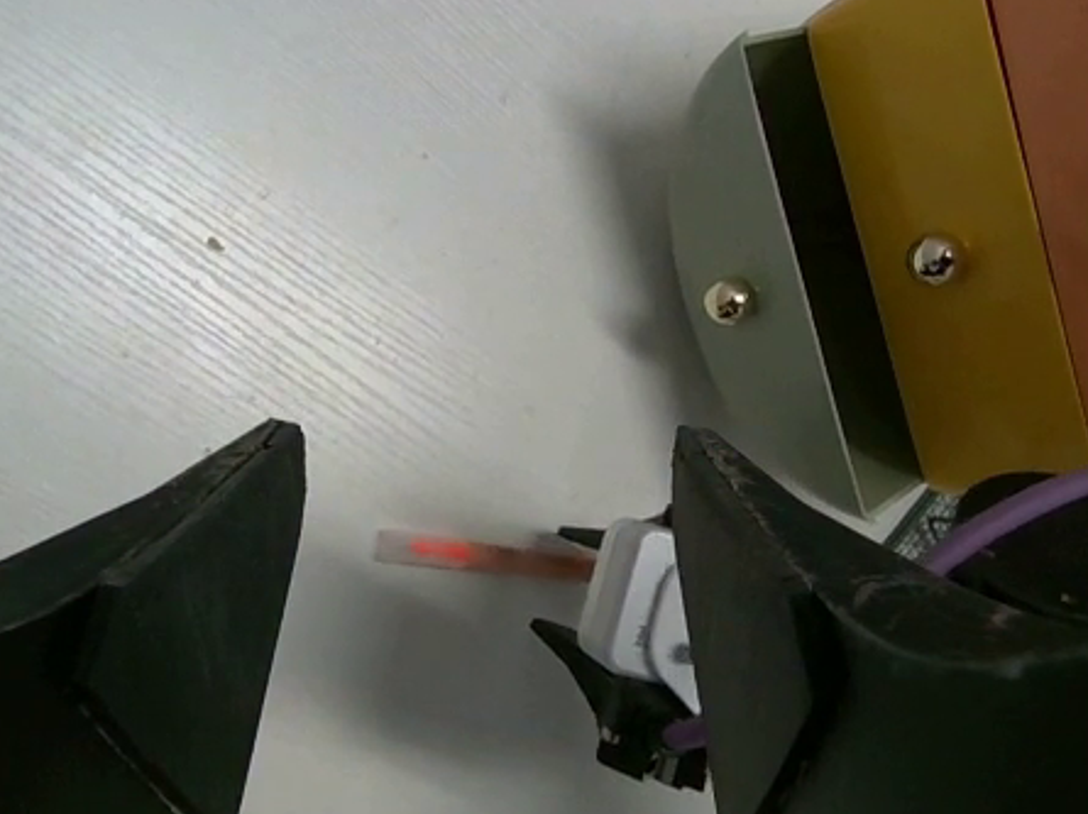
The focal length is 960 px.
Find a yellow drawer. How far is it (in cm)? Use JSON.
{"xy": [905, 47], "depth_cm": 38.2}
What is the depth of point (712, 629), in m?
0.116
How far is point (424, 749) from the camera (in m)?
0.406
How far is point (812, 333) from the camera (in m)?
0.407
